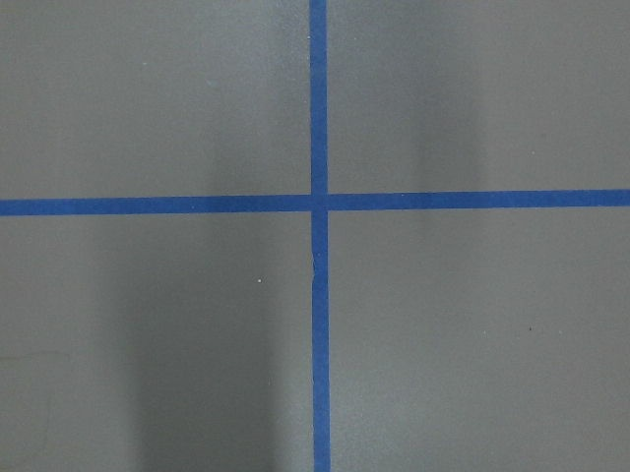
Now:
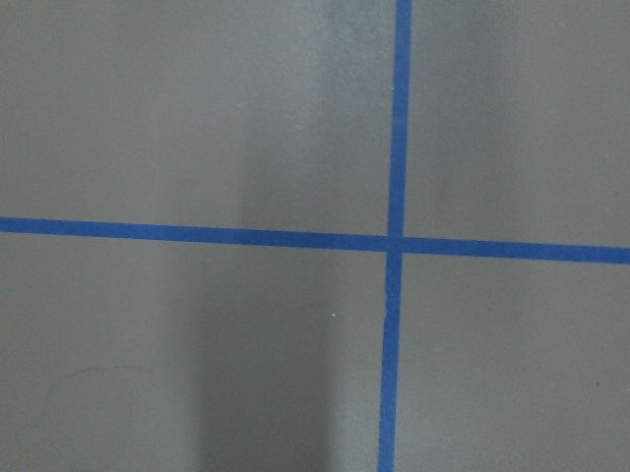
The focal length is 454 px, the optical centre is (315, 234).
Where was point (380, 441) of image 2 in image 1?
[315, 404]
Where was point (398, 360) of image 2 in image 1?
[329, 322]
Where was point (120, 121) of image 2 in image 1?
[15, 84]
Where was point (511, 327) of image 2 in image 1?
[441, 281]
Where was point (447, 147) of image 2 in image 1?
[368, 98]
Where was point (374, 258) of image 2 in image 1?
[299, 218]
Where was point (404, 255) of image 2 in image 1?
[329, 213]
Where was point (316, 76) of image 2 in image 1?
[226, 26]
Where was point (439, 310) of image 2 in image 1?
[368, 268]
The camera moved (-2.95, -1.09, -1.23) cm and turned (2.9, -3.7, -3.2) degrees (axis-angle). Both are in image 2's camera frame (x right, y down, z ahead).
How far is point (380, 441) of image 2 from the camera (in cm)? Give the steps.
Same point in image 1: (315, 404)
Lens distortion: small
Corrected for the turn = (315, 404) rotated by (-2.9, 3.7, 3.2) degrees = (334, 432)
Disparity in x = 334 - 380 = -46 px
Pixels from centre = 334 - 315 = 19 px
Depth = (focal length * move right - pixels from centre * move ahead) / disparity = (454 * (-2.95) - 19 * (-1.23)) / (-46) = (-1339.3 - (-23.37)) / (-46) = -1315.93 / (-46) = 28.6 cm
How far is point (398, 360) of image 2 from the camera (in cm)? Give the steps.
Same point in image 1: (329, 322)
Lens distortion: small
Corrected for the turn = (329, 322) rotated by (-2.9, 3.7, 3.2) degrees = (353, 348)
Disparity in x = 353 - 398 = -45 px
Pixels from centre = 353 - 315 = 38 px
Depth = (focal length * move right - pixels from centre * move ahead) / disparity = (454 * (-2.95) - 38 * (-1.23)) / (-45) = (-1339.3 - (-46.74)) / (-45) = -1292.56 / (-45) = 28.7 cm
